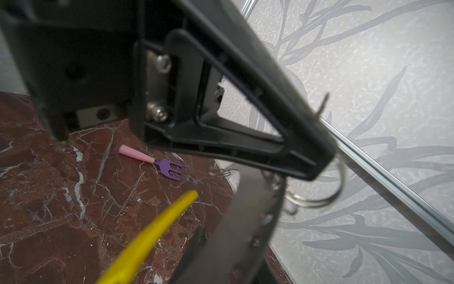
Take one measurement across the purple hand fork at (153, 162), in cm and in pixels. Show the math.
Actual size: about 20.7 cm
Opposite edges: (119, 149), (182, 173)
Size in the image = sqrt((182 - 119)^2 + (173 - 149)^2) = 67 px
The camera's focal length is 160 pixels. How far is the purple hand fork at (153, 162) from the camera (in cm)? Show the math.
Distance from the camera = focal length * actual size / size in the image = 160 * 20.7 / 67 = 49.4 cm
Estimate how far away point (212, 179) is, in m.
0.64
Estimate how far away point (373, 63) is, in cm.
42.5
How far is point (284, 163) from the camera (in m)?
0.06
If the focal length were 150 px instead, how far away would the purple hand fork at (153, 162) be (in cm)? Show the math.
Distance from the camera = focal length * actual size / size in the image = 150 * 20.7 / 67 = 46.3 cm
